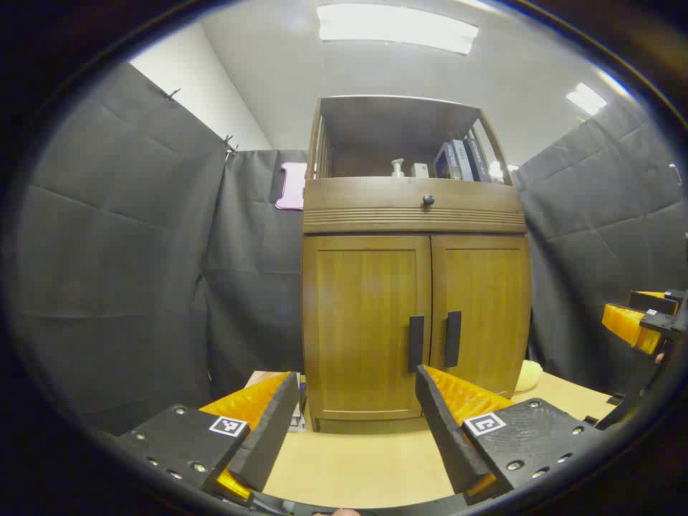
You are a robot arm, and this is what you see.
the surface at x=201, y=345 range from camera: 35.3 inches
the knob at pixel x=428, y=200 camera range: 20.9 inches
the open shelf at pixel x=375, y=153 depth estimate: 39.1 inches
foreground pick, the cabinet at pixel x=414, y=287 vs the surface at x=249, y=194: the cabinet at pixel x=414, y=287
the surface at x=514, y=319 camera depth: 18.9 inches
